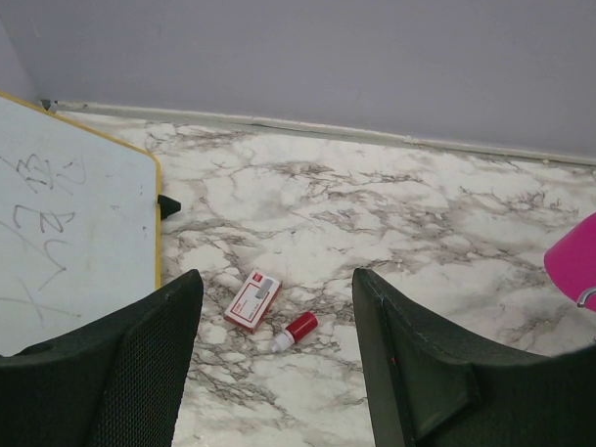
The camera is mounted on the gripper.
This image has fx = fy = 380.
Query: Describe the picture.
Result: Two black gripper fingers reach over a marble-patterned surface with two small red-and-white items, a yellow-edged board with scribbles on the left and a bright pink object at the right edge.
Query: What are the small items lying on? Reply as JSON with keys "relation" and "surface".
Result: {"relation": "on", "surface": "white and grey marble-patterned surface"}
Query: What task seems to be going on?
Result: Possibly picking up small items
Query: Could you figure out which of point (246, 139) and the small red-and-white box at (252, 299) is farther away?
Result: Point (246, 139).
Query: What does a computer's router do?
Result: Forwards data between networks
Query: Check which of point (352, 361) and point (287, 17) is farther from the camera.
Result: Point (287, 17).
Query: how about the red-capped stub at (298, 331), is it farther than 580 mm from the camera
Result: No.
Query: how far between the small red-and-white box at (252, 299) and point (246, 139)
Answer in mm.
Result: 287 mm.
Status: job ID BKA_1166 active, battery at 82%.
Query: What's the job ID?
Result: The job ID is BKA_1166.
